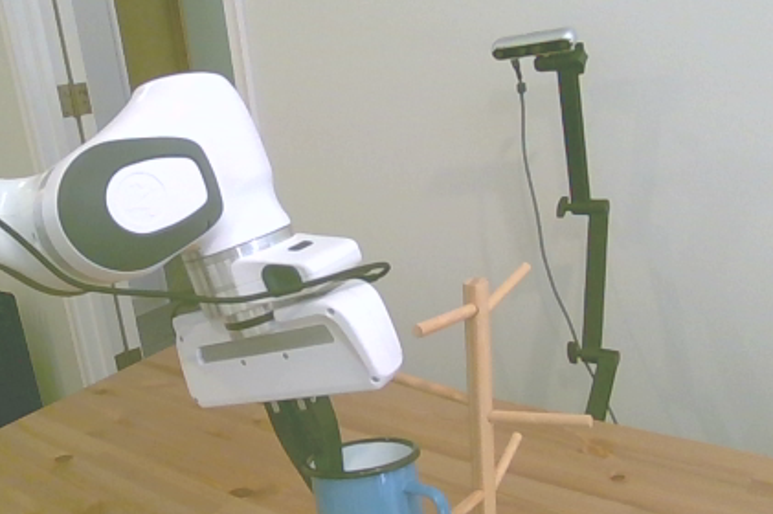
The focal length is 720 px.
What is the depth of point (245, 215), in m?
0.517
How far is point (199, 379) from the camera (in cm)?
60.3
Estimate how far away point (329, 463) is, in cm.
55.8
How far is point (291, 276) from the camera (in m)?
0.492
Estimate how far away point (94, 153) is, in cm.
45.4
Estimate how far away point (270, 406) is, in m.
0.573
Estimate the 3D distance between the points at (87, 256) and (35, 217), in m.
0.057
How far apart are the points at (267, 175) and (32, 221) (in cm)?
16.7
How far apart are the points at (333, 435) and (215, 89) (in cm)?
27.7
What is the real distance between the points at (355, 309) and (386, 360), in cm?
4.2
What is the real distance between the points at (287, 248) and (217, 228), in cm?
5.2
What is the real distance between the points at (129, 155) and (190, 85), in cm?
8.3
